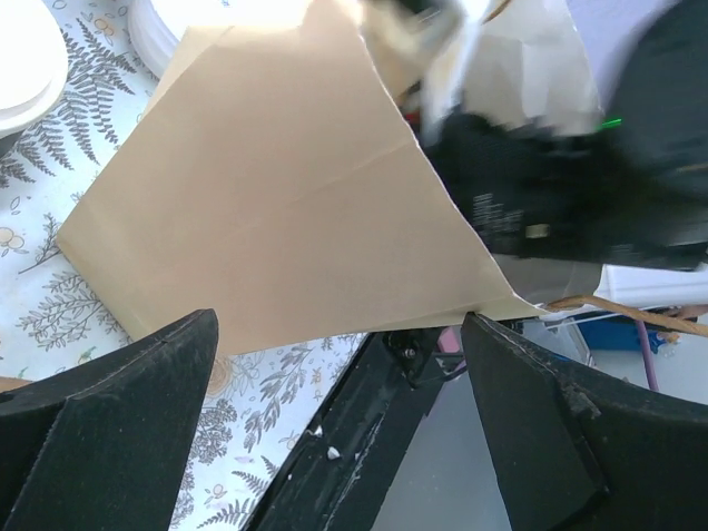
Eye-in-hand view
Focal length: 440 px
Does the camera see the point at (566, 332) from a shorter distance than the point at (100, 361)? Answer yes or no.
no

How far is the point at (538, 407) from me, looking through this camera? I need it in cm. No need to be exact.
9 cm.

Give me the depth of the point at (148, 428). I need it in cm. No need to be exact.
Close to 10 cm.

is the camera less than 30 cm away from the point at (401, 207)
Answer yes or no.
yes

Tell me how far into the scene the point at (40, 423) sits, measured from the camera. I need it in cm. No need to be exact.
It's about 6 cm away.

What's the length of the vector from the point at (148, 428) to the point at (100, 361)? I need it in cm. No need to be exact.
approx 2 cm

